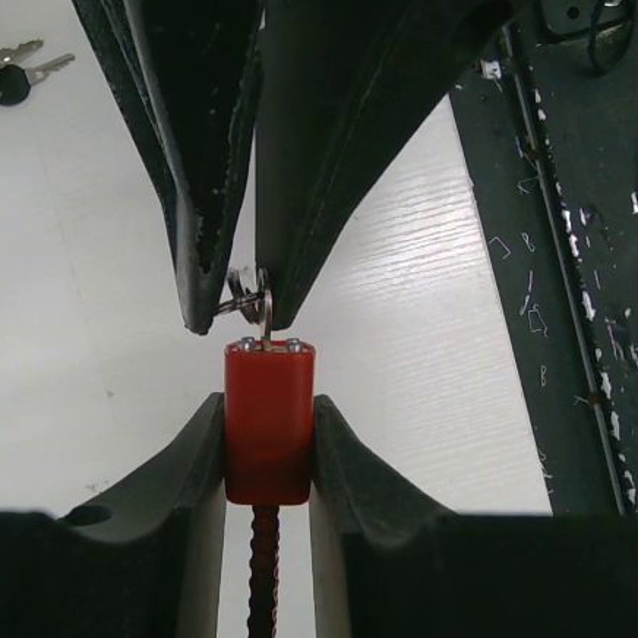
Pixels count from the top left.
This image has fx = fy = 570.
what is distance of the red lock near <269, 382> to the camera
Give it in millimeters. 110 millimeters.
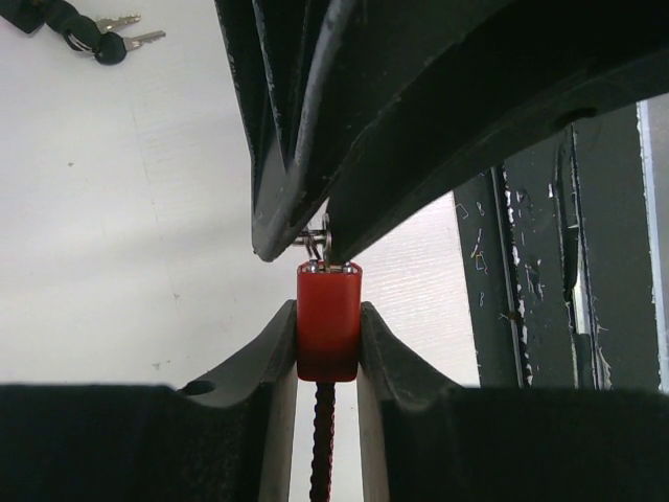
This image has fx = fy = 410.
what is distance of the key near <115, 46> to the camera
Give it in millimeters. 297 millimeters.
